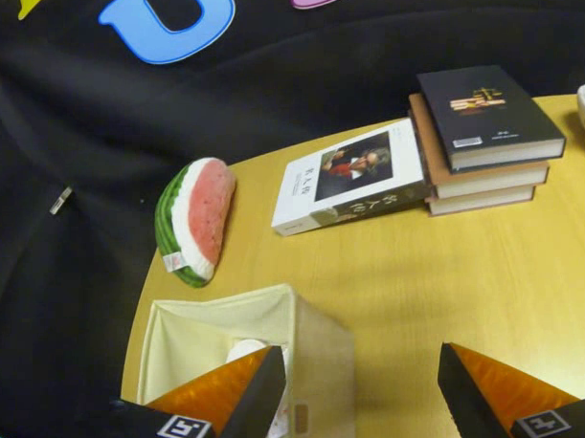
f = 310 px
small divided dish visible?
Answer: Nope
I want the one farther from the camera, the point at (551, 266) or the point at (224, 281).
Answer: The point at (224, 281)
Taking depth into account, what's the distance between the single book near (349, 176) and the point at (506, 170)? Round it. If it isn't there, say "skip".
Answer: 24 centimeters
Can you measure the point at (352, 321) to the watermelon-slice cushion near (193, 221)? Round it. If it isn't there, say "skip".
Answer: 34 centimeters
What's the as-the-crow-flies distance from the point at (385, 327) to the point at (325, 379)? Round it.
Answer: 14 centimeters
